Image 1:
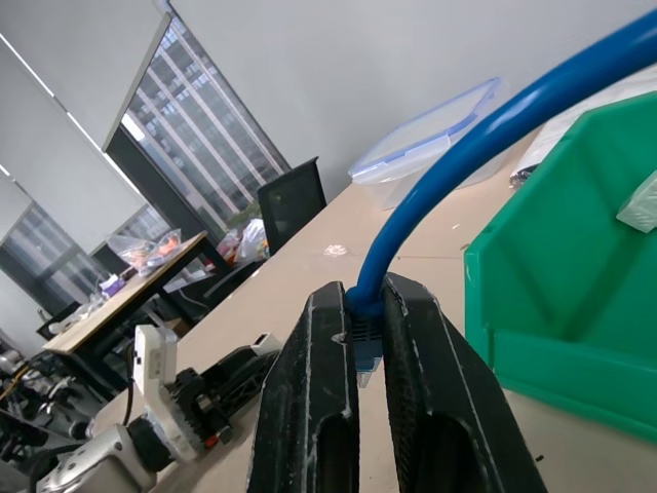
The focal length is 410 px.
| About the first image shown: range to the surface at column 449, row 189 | 2.6 inches |
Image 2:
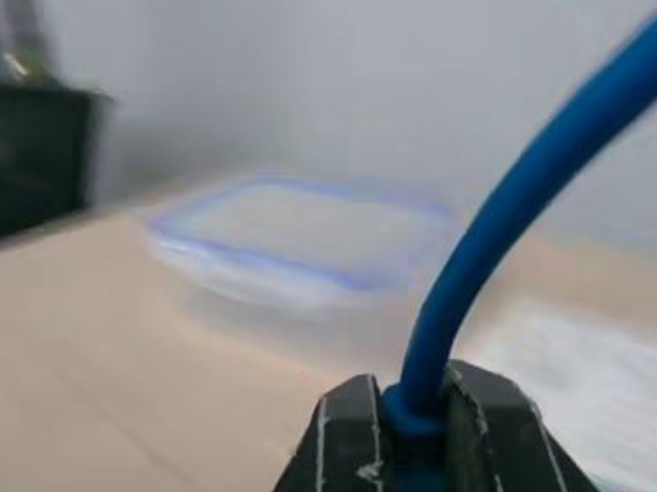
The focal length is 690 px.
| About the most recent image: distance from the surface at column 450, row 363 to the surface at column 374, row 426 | 0.7 inches |
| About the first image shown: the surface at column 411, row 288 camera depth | 3.3 inches |
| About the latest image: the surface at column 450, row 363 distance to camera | 3.5 inches |
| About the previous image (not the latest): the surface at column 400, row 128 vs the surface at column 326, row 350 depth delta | 23.8 inches |
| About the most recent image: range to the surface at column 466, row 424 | 3.0 inches |
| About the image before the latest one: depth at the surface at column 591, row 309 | 9.0 inches |
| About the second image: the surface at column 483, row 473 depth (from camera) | 2.7 inches |
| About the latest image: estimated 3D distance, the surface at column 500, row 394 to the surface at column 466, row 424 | 0.2 inches |
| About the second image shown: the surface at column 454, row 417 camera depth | 3.2 inches |
